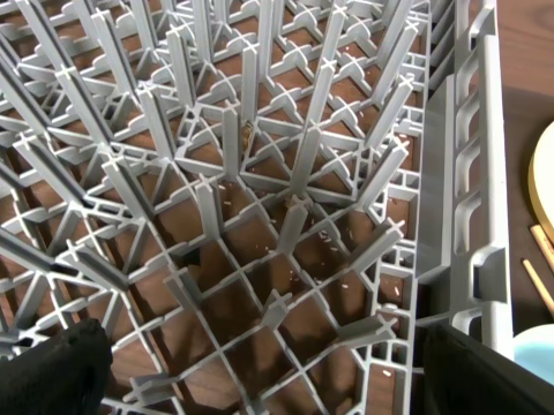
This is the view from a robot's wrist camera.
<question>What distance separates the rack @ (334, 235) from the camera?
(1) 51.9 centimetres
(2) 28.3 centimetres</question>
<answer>2</answer>
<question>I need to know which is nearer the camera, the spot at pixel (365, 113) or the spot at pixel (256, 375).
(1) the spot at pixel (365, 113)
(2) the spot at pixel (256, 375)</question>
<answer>2</answer>
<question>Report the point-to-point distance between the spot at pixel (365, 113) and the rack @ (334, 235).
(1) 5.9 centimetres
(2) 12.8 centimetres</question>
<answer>2</answer>
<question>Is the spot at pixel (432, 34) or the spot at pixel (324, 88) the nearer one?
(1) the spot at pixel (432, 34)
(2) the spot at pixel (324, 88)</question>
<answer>2</answer>
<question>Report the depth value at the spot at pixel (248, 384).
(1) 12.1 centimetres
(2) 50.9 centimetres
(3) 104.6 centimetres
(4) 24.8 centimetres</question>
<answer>4</answer>
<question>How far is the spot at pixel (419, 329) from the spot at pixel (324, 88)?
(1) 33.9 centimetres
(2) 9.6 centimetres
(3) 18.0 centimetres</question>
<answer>3</answer>
